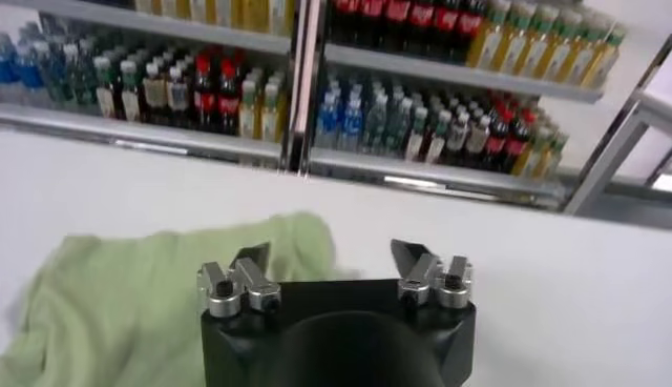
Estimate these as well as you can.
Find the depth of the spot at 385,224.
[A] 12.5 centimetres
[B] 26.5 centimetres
B
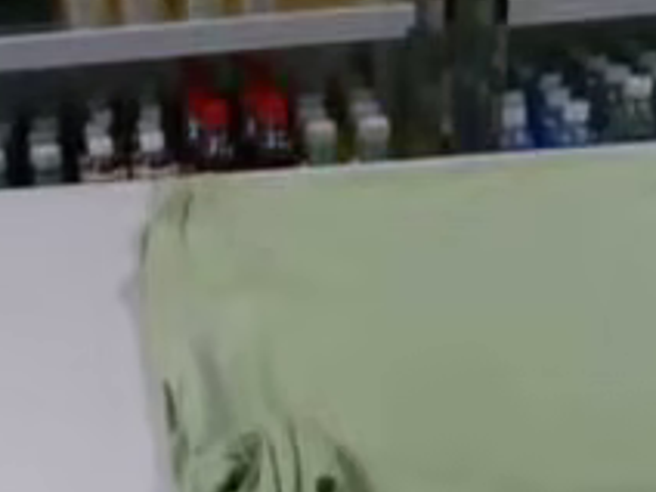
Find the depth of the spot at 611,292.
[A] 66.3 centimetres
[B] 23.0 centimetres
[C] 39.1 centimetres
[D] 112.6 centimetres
C
